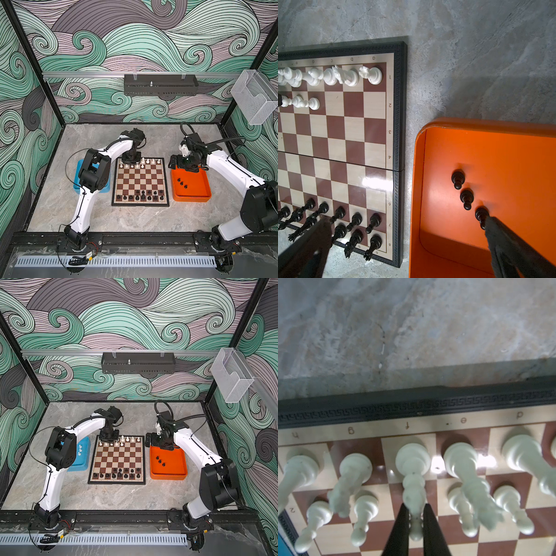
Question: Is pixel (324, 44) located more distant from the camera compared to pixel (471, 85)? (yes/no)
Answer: Yes

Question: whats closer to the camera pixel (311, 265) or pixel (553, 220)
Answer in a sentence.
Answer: Pixel (311, 265) is nearer the lens.

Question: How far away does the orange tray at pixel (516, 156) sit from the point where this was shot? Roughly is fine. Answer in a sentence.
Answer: The camera is 18 cm from the orange tray at pixel (516, 156).

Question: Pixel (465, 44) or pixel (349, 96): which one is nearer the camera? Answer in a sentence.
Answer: Pixel (465, 44) is nearer the lens.

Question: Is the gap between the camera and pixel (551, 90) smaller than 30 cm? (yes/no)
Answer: Yes

